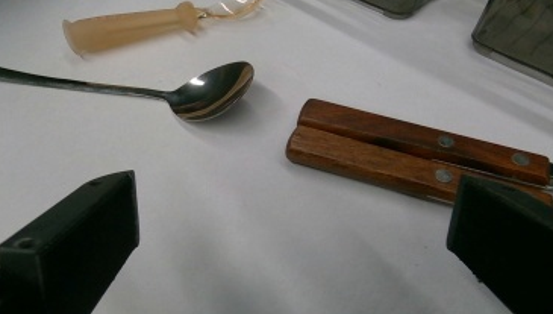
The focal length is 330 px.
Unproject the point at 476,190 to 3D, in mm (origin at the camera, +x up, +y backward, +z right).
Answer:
(-8, -79, 47)

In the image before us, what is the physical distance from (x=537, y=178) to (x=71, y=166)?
19.4 centimetres

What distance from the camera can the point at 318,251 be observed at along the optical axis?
121 mm

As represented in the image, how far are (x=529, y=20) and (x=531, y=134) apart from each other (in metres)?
0.054

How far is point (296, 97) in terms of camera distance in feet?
0.548

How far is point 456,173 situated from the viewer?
5.04 inches

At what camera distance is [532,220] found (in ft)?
0.218

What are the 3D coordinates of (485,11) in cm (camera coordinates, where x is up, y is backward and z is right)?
(7.3, -16.9, 10.4)

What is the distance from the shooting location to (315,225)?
5.00 inches

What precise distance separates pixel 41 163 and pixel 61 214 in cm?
11.5

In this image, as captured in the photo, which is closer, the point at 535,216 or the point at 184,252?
the point at 535,216

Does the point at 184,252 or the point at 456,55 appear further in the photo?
the point at 456,55

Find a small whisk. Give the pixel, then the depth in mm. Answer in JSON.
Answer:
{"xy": [143, 21], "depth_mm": 197}

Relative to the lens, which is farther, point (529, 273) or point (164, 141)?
point (164, 141)

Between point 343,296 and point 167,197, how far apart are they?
0.259 ft

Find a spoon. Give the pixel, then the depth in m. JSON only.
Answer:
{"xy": [196, 96], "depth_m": 0.157}

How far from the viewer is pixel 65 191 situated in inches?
5.55

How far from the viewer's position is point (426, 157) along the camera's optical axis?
13.6 centimetres

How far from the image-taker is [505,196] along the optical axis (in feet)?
0.242
